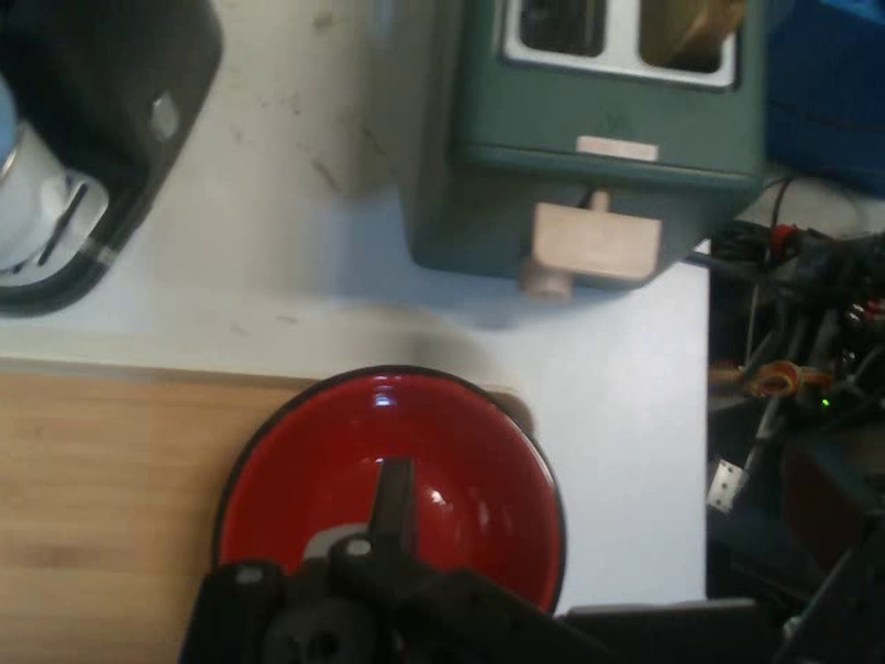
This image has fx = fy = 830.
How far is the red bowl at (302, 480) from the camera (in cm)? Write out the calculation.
Real size ≈ 14.4 cm
Edges: (241, 455), (559, 500)
Size in the image = √((559 - 241)² + (500 - 455)²) = 321 px
Depth = focal length · real size / size in the image = 830 · 14.4 / 321 = 37.2 cm
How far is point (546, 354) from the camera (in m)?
0.46
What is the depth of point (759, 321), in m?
0.78
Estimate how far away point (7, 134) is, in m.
0.33
